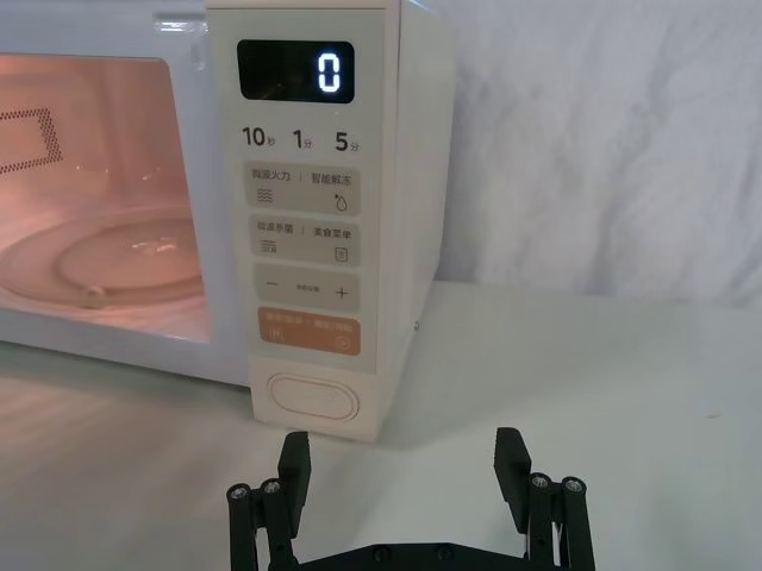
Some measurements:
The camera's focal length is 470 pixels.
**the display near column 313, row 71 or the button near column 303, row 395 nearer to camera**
the display

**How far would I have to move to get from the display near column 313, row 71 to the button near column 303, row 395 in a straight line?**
roughly 17.6 centimetres

